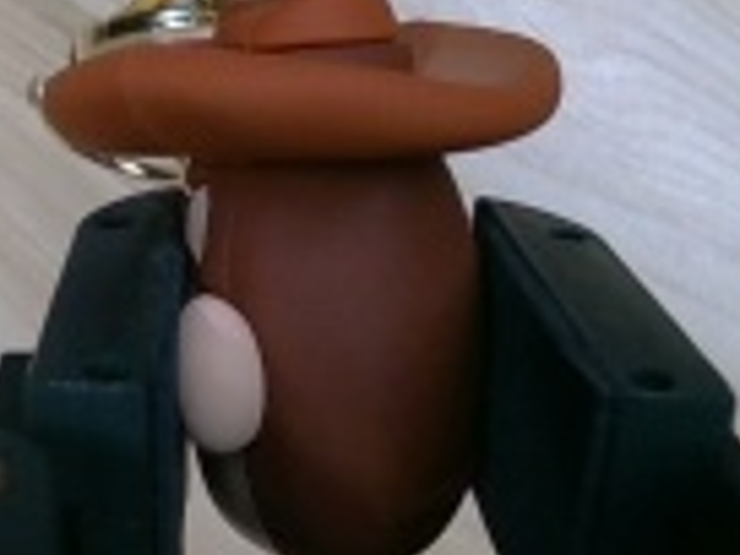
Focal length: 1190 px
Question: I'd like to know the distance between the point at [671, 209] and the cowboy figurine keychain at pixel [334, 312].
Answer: 24.7 cm.

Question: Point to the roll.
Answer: No roll in view, so I can't say.

